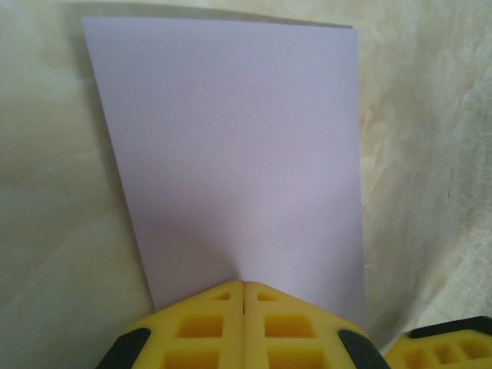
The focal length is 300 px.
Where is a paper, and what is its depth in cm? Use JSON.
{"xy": [233, 115], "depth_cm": 8.4}
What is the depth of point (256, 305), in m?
0.074
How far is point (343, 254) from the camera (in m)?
0.130
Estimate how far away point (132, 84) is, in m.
0.066
